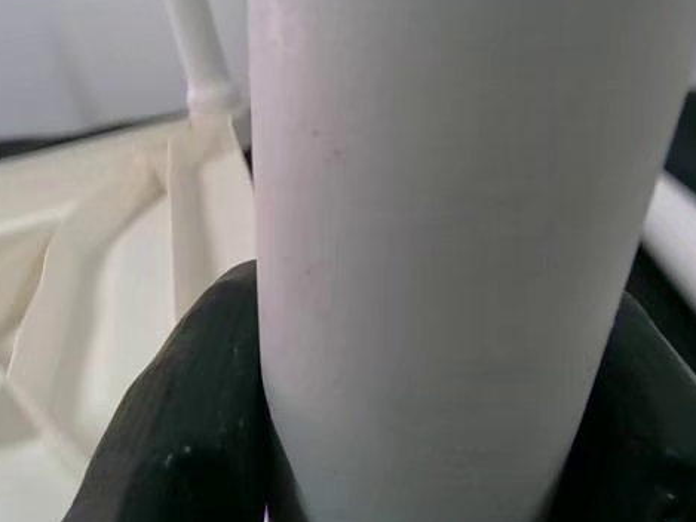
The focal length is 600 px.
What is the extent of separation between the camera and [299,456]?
62 mm

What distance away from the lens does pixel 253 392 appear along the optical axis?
0.062 m

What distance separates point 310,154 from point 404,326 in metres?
0.017

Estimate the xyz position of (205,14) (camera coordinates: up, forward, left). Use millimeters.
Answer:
(211, 501, 122)

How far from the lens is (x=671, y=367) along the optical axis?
0.063 m

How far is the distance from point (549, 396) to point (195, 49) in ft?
1.682

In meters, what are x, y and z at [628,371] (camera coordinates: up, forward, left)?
(-0.011, 0.062, -0.029)

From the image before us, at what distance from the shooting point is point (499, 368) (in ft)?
0.175

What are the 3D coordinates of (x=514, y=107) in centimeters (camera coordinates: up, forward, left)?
(1.3, 4.9, -1.4)

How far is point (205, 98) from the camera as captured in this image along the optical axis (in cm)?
52.0

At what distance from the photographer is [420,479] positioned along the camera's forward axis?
2.25 inches

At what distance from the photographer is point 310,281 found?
5.4cm

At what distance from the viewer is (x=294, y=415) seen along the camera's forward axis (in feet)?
0.198

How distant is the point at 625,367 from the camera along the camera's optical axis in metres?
0.063

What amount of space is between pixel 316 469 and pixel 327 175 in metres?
0.029

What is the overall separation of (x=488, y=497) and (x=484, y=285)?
2.2cm
